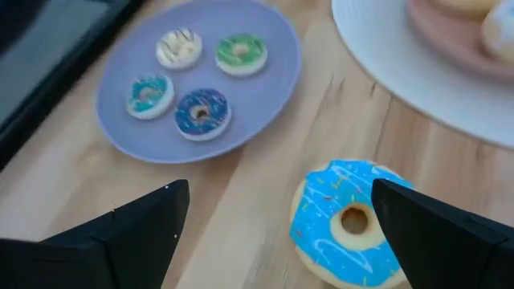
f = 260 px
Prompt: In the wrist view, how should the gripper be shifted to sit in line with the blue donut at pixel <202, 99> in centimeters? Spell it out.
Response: six centimetres to the left, two centimetres up

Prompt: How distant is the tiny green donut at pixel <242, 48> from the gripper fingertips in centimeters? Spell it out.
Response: seventeen centimetres

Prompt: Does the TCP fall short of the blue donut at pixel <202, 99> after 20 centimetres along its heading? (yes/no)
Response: no

